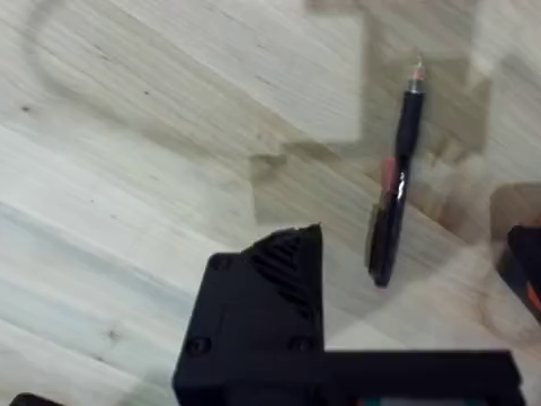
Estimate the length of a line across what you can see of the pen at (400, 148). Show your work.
Real size ≈ 14.0 cm
Endpoints: (375, 285), (417, 62)
Size in the image = √((417 − 375)² + (285 − 62)²) = 227 px
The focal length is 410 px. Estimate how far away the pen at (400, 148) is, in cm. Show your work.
Distance = focal length × real size ÷ size in the image = 410 × 14.0 ÷ 227 = 25.3 cm
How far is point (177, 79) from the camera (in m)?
0.22
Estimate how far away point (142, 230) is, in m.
0.26
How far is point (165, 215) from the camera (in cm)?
25.4
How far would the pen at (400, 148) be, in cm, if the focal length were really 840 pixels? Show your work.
Distance = focal length × real size ÷ size in the image = 840 × 14.0 ÷ 227 = 51.8 cm
